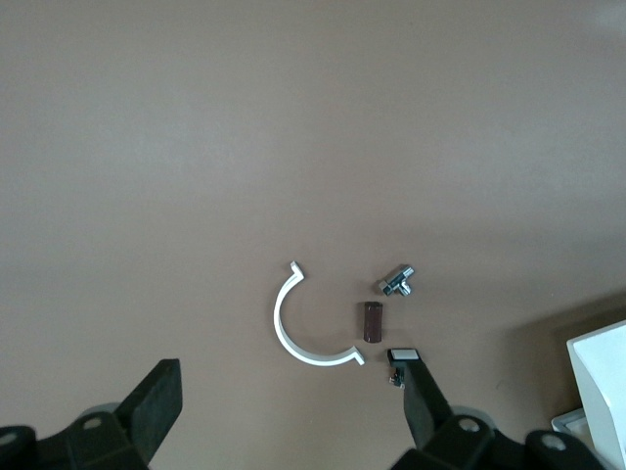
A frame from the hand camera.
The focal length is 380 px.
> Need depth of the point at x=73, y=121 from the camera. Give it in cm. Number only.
57.1
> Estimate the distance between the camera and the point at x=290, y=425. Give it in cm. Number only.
64.9
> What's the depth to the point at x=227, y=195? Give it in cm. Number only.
59.2
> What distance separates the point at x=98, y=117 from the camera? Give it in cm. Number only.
57.1
